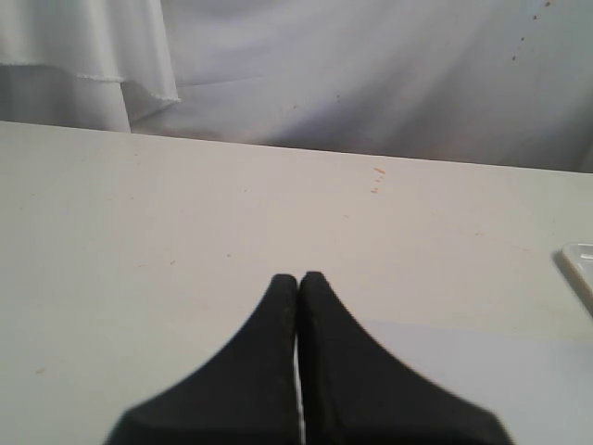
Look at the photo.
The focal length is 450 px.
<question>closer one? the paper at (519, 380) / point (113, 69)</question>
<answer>It looks like the paper at (519, 380) is nearer.</answer>
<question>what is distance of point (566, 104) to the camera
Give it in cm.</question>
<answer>75.4 centimetres from the camera.</answer>
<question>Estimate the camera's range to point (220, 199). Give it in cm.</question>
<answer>Looks like 54.6 centimetres.</answer>
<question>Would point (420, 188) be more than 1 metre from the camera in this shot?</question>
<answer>No.</answer>
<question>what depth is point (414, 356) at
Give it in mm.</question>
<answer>355 millimetres from the camera.</answer>
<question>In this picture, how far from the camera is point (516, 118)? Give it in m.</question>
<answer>It's 0.774 metres away.</answer>
